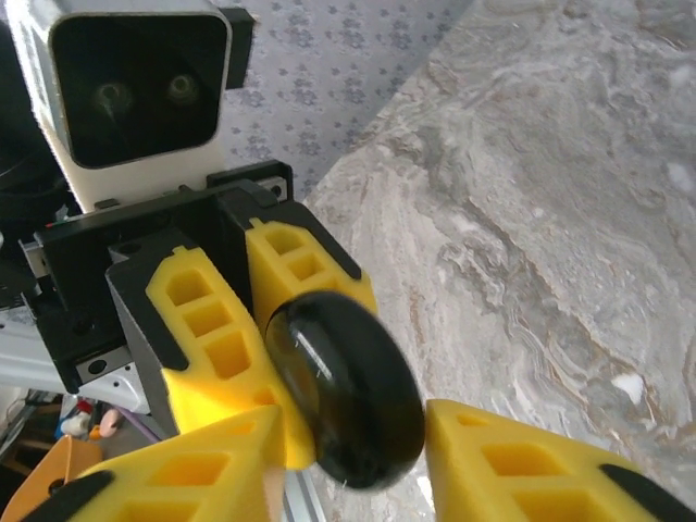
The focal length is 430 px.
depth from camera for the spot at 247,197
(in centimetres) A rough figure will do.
14
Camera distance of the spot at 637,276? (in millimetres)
336
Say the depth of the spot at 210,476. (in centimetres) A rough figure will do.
7
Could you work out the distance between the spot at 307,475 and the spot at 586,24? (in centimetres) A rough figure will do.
60
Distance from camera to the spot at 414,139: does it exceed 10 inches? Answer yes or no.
Yes.
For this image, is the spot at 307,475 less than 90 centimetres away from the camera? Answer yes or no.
Yes.
